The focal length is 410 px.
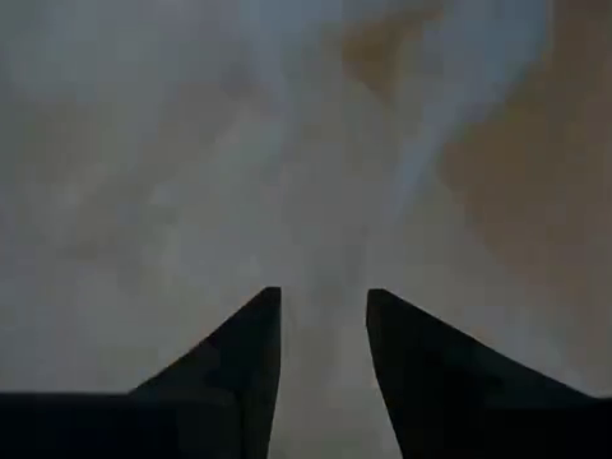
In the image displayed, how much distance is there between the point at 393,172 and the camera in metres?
0.217

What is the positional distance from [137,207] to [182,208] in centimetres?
2.1

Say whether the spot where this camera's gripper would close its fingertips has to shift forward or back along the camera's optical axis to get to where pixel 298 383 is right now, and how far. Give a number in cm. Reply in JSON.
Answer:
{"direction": "forward", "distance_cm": 4.9}

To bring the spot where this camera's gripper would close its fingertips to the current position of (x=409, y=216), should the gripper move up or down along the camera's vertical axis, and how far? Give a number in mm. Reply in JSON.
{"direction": "up", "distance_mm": 27}

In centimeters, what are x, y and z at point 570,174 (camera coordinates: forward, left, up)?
(23.3, -14.4, 3.0)

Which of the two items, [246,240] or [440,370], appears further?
[246,240]

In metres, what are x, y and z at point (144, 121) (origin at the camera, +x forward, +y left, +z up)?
(0.214, 0.085, 0.057)

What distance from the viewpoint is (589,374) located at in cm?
17.6

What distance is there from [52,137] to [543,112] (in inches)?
10.93

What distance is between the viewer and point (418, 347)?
74 mm

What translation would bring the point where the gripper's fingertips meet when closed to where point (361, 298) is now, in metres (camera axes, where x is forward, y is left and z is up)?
(0.070, -0.020, -0.010)

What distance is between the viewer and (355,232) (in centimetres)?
19.6

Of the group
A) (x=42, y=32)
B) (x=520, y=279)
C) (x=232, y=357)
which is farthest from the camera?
(x=42, y=32)

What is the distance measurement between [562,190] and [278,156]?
15.2 centimetres

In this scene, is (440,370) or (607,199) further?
(607,199)

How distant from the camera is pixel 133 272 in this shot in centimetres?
17.2

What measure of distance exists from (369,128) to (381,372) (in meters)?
0.164

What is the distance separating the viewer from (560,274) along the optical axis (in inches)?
7.83

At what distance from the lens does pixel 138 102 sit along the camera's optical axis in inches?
8.65

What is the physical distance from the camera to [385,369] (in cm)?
9.1

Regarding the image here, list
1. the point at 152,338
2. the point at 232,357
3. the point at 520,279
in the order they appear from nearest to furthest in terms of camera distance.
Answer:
the point at 232,357, the point at 152,338, the point at 520,279

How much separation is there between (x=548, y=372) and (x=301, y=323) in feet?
0.342

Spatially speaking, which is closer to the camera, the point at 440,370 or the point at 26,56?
the point at 440,370

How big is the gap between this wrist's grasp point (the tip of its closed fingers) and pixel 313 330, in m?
0.064

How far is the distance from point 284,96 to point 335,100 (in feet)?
0.097

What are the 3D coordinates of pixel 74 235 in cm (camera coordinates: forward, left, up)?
(17.7, 10.3, -0.3)

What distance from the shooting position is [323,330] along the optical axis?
171mm
